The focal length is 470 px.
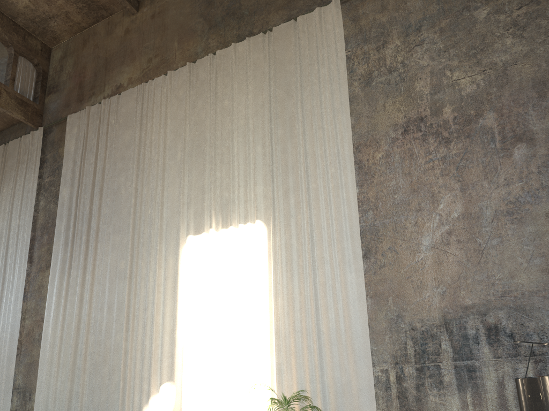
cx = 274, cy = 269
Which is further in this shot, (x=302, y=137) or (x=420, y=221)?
(x=302, y=137)

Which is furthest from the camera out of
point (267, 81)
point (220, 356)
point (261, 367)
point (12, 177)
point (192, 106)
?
point (12, 177)

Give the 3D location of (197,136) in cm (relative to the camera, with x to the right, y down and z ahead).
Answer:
(-166, -285, 1011)

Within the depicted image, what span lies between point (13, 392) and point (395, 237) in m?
9.56

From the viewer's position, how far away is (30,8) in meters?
12.7

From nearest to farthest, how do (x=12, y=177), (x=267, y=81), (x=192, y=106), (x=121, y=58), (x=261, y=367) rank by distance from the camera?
(x=261, y=367) < (x=267, y=81) < (x=192, y=106) < (x=121, y=58) < (x=12, y=177)

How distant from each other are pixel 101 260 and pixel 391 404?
7.02 metres

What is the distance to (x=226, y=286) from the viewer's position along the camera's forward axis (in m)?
8.81

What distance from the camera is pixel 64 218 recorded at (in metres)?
11.6

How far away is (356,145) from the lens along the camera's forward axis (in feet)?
27.5

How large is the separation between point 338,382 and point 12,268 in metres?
9.22

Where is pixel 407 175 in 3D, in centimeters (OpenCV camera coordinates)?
(221, -156, 780)

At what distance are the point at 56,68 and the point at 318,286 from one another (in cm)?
1096

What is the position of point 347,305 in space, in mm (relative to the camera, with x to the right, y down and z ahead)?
(1175, 591, 7563)

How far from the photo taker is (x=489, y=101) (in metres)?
7.45

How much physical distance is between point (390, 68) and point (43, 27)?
1039 centimetres

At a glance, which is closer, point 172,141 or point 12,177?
point 172,141

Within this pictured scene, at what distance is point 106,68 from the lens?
12.5m

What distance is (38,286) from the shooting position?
11.7 meters

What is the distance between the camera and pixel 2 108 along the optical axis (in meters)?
12.3

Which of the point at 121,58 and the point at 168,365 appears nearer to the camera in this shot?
the point at 168,365

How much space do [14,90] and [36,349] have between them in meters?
7.35

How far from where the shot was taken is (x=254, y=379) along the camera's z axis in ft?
26.5
